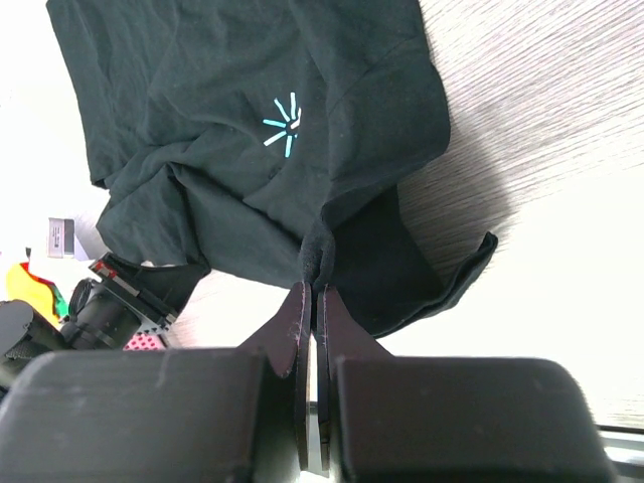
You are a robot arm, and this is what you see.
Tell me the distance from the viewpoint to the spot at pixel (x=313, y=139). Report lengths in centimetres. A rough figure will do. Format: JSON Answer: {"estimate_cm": 30}
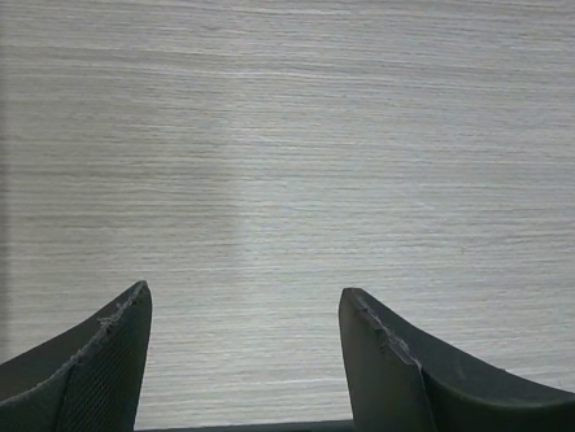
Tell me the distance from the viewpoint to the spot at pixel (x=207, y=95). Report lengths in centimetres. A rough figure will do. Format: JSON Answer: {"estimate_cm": 30}
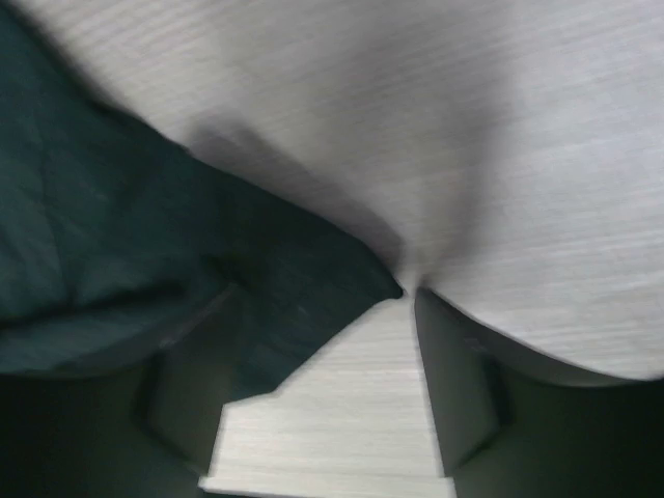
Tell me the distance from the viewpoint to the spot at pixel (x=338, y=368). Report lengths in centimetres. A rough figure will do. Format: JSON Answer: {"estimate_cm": 18}
